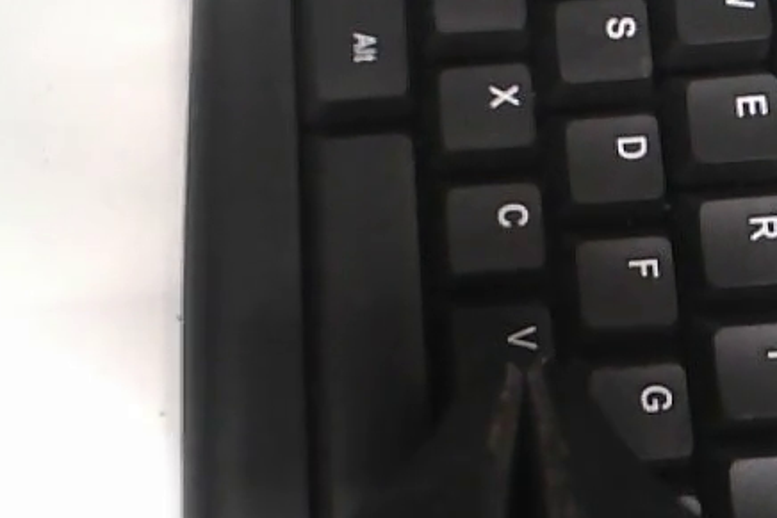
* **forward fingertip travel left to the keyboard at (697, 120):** 3 centimetres.
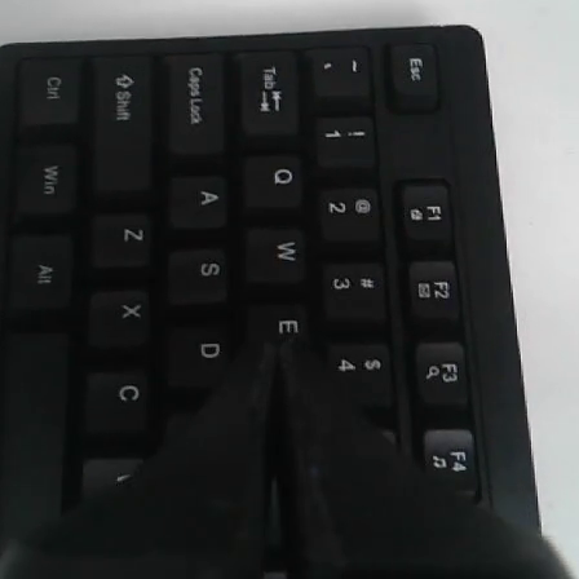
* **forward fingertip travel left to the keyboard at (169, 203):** 5 centimetres.
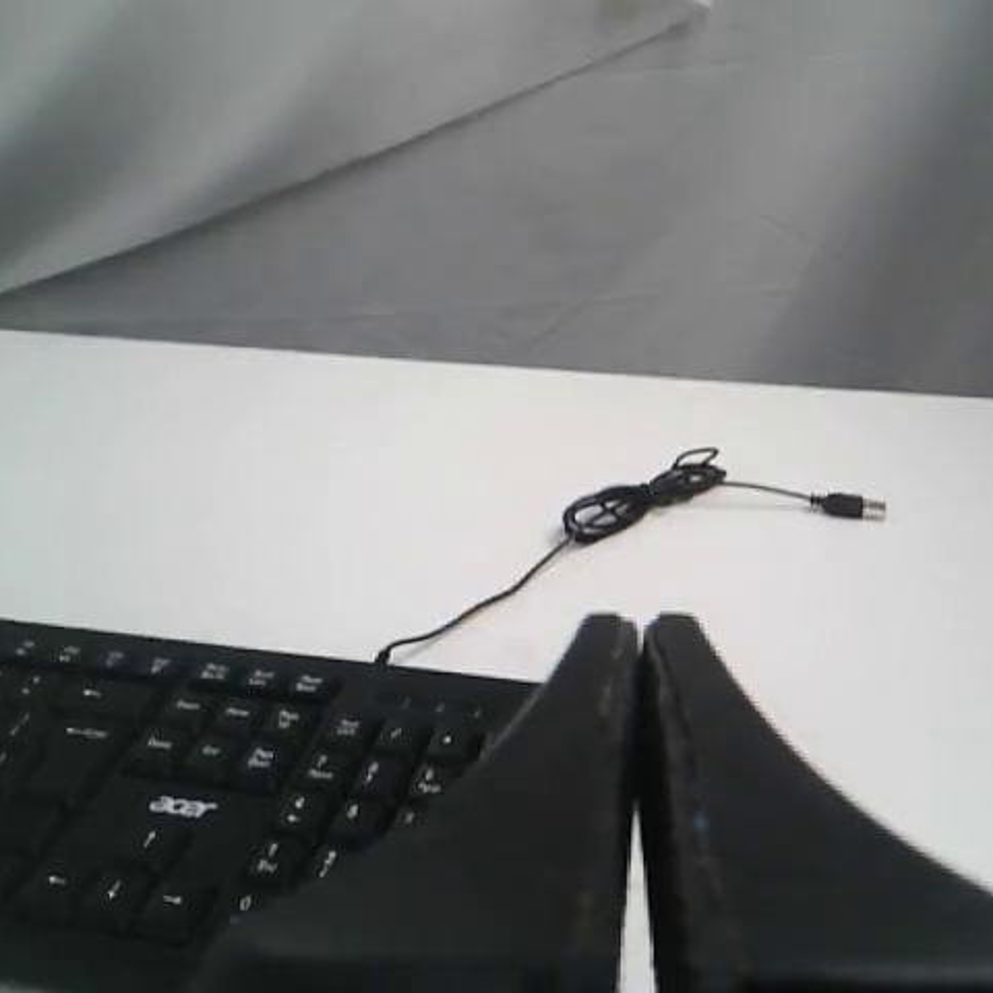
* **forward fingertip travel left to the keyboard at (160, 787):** 18 centimetres.
